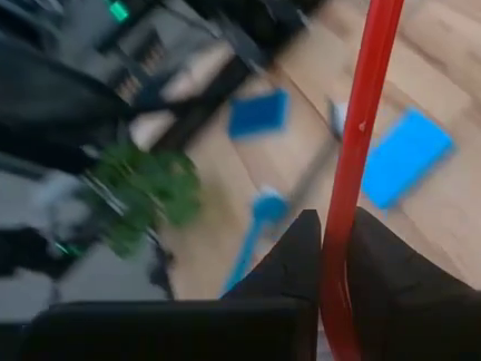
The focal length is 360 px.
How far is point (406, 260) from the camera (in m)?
0.07
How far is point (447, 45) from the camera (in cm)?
42.4
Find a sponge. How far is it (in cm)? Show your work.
Position in the image: (415, 144)
Opposite edges: (365, 193), (435, 123)
Apparent size = √((435 - 365)² + (193 - 123)²) = 99 px
Physical size ≈ 10.5 cm
Depth = focal length · physical size / apparent size = 360 · 10.5 / 99 = 38.2 cm
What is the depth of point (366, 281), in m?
0.08
